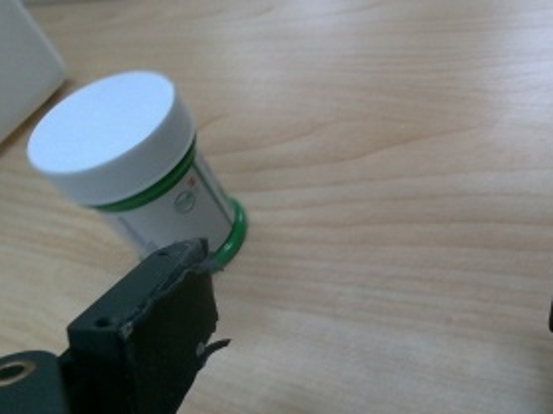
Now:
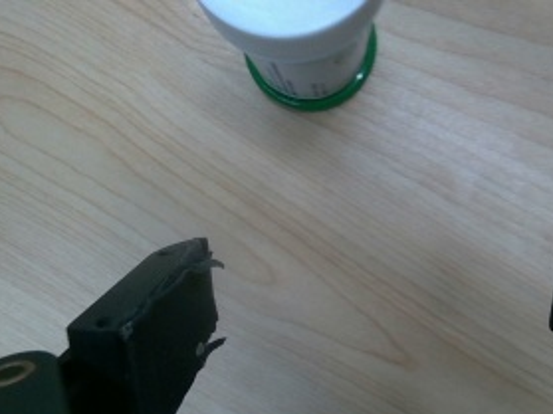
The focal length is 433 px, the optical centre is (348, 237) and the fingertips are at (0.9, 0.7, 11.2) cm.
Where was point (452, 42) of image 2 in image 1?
[307, 200]
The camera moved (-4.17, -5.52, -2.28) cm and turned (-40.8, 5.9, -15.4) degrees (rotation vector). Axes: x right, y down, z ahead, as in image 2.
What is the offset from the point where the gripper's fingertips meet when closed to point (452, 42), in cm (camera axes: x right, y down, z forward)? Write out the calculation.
In image 1: (307, 200)
Lens distortion: small
Without the rotation = (307, 200) rotated by (40.8, -5.9, 15.4) degrees = (304, -232)
Disparity in y = -232 - 42 = -274 px
Pixels from centre = -232 - 237 = -469 px
Depth = (focal length * move down - pixels from centre * move ahead) / disparity = (433 * (-5.52) - (-469) * (-2.28)) / (-274) = (-2390.16 - 1069.32) / (-274) = -3459.48 / (-274) = 12.6 cm
Right of the camera = (x - centre x) * depth / focal length = (452 - 348) * 12.6 / 433 = 3.0 cm
Down from the camera = (y - centre y) * depth / focal length = (42 - 237) * 12.6 / 433 = -5.7 cm
Offset = (right, down, depth) - fingertips = (3.0, -5.7, 12.6) - (0.9, 0.7, 11.2) = (2.1, -6.4, 1.4) cm
Would closing now pinch that exact spot? no
